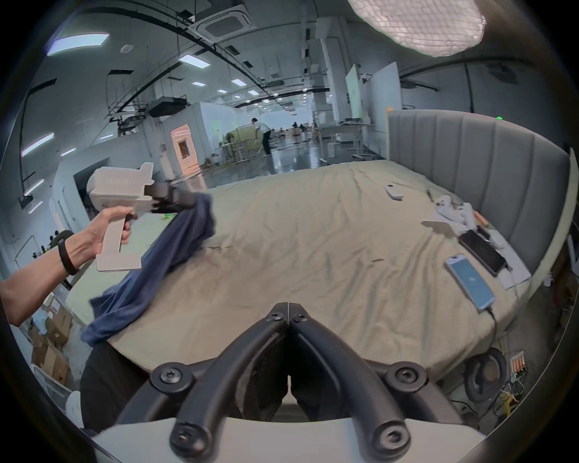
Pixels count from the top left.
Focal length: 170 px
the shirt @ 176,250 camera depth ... 40.6 cm
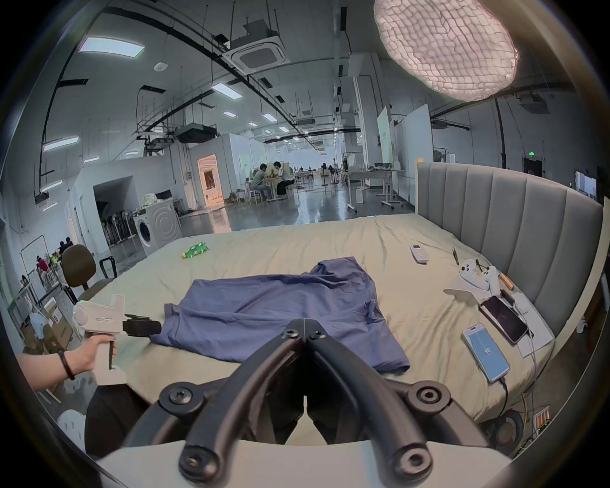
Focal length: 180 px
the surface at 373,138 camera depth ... 501.4 cm
